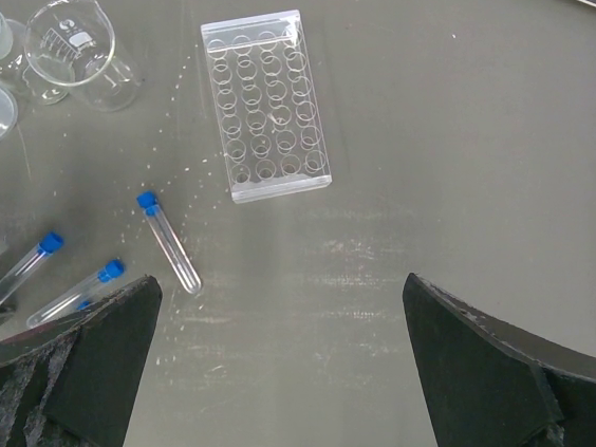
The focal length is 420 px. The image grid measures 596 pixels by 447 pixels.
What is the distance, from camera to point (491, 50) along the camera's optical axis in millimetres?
358

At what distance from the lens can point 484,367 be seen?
9.0 cm

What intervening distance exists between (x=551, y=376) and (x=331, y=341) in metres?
0.28

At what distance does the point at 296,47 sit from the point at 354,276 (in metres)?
0.20

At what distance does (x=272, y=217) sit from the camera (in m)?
0.34

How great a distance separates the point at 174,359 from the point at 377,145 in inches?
9.53

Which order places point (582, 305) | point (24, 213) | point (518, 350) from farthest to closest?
1. point (582, 305)
2. point (24, 213)
3. point (518, 350)

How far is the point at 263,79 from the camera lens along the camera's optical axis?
34.3cm

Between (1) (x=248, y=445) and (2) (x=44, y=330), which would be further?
(1) (x=248, y=445)

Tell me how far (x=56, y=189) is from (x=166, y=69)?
0.13 m

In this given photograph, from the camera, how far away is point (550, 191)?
357 mm

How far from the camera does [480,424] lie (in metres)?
0.09

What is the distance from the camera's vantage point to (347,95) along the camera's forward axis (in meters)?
0.35

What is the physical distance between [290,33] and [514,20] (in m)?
0.20

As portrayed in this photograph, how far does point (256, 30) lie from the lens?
1.113 feet

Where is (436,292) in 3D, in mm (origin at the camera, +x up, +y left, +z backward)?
(-21, -42, -125)

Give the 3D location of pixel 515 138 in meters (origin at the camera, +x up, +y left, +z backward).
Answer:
(0.073, -0.186, -0.357)

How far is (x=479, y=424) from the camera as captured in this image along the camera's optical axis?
9.3cm

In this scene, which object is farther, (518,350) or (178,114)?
(178,114)

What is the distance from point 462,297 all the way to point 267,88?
23.9 cm

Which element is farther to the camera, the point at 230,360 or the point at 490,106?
the point at 490,106

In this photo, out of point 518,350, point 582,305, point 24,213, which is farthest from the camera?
point 582,305

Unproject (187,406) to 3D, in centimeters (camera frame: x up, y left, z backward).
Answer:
(-14.8, 8.9, -33.0)
